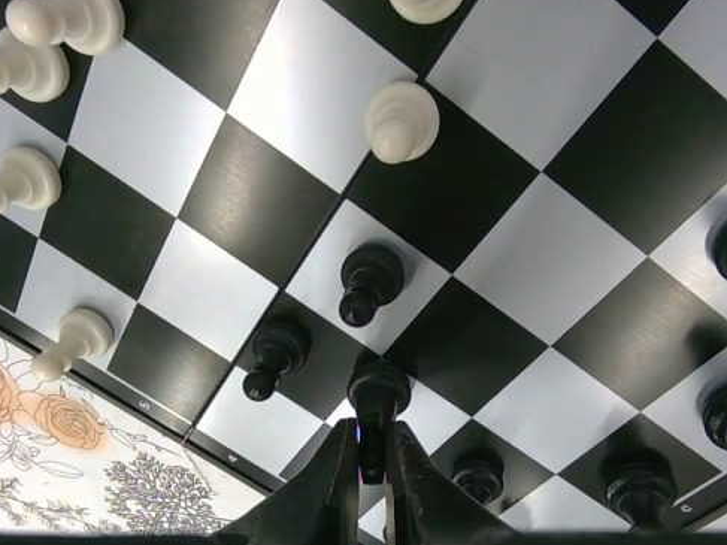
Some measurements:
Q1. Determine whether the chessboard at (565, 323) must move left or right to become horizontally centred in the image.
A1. left

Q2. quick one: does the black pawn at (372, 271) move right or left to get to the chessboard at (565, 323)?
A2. right

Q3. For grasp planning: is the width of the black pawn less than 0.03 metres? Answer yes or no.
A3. yes

